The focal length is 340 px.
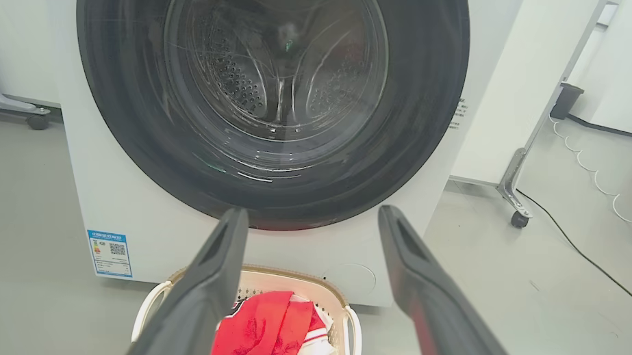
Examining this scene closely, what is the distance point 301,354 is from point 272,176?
253 millimetres

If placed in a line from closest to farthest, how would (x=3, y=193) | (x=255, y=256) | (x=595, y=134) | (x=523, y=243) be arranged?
(x=255, y=256)
(x=3, y=193)
(x=523, y=243)
(x=595, y=134)

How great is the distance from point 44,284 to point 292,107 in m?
0.552

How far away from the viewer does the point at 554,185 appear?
4.763 feet

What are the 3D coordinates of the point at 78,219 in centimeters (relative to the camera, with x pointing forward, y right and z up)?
(73.8, -53.6, -9.6)

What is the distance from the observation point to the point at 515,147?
1.108m

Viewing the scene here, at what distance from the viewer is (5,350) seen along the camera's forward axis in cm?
48.0

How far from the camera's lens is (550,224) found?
1.158 m

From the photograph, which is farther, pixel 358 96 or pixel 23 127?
pixel 23 127

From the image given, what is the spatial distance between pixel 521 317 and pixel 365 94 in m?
0.641

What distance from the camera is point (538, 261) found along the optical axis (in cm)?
95.3

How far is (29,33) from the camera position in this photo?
90.0 cm

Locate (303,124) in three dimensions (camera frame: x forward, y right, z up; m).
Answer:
(0.490, -0.018, 0.077)

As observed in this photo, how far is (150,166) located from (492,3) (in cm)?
48.4

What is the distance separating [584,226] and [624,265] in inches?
7.59

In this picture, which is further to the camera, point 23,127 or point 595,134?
point 595,134

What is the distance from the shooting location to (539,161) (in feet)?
5.591

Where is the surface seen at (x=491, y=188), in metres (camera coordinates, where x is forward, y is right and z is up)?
(1.311, 0.681, -0.044)

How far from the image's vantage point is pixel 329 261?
0.589 m

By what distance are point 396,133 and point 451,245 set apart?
61.6 cm

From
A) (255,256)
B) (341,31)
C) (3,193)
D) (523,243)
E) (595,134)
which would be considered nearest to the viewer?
(341,31)

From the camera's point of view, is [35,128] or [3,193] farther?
[35,128]

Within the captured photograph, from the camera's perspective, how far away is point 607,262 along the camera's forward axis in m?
1.014
